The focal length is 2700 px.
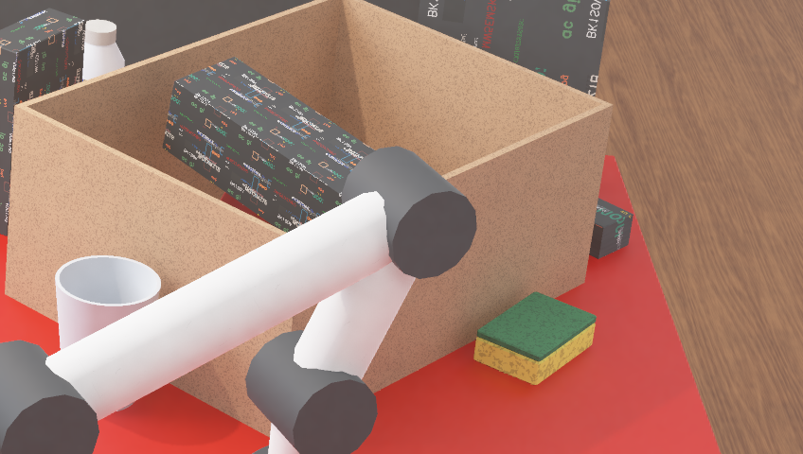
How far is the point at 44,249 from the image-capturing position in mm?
2153

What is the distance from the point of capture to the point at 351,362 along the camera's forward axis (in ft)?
6.20

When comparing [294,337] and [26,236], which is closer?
[294,337]

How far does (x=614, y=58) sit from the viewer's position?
16.582ft

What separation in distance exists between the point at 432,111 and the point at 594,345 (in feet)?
0.92

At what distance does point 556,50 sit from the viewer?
2407 millimetres

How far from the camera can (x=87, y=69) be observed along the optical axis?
243.4 cm

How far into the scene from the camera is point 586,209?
7.509 feet

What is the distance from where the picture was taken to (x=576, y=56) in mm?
2408

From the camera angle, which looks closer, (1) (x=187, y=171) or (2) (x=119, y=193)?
(2) (x=119, y=193)

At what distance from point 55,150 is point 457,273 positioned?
1.096 ft

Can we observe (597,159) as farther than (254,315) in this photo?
Yes

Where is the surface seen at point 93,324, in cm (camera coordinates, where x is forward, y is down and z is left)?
(200.9, 7.3, 23.0)

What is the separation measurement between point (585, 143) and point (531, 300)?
13.9cm

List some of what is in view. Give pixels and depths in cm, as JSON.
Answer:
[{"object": "box", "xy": [259, 144], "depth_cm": 214.0}]

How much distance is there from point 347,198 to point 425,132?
0.51 meters

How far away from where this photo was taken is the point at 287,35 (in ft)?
7.76

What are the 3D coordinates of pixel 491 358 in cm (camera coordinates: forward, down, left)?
(217.8, 10.7, -7.3)
